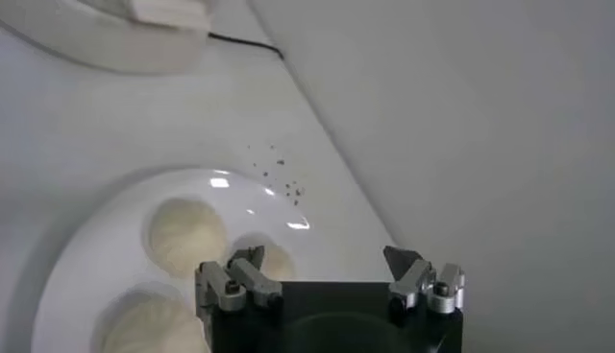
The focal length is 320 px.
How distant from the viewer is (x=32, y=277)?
0.875ft

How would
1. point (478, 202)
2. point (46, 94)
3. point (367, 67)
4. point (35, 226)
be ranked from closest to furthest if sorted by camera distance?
point (35, 226) < point (46, 94) < point (478, 202) < point (367, 67)

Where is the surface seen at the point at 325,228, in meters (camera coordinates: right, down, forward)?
(0.022, 0.076, 0.502)

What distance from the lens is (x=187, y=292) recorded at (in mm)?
331

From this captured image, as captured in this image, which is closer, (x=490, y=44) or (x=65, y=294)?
(x=65, y=294)

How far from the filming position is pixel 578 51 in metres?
0.367

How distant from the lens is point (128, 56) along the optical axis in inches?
15.23

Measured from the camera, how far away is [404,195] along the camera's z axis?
22.34 inches

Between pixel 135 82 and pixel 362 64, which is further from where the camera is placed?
pixel 362 64

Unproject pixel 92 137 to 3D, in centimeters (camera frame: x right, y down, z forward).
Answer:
(-24.3, -4.7, 35.1)

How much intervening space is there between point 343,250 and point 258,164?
0.190m

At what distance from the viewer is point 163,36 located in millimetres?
378

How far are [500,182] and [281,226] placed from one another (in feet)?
1.058

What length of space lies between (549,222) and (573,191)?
0.052 meters

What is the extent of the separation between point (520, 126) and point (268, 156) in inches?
14.07

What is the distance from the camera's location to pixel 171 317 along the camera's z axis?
0.894ft

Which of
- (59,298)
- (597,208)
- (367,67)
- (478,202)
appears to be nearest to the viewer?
(59,298)

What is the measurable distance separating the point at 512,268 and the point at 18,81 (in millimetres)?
678

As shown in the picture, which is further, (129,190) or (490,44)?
(490,44)

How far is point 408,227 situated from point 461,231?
92mm

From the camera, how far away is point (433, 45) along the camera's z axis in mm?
464

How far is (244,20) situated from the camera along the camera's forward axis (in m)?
0.636

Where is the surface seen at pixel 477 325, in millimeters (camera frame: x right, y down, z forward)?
(288, 252, 548)
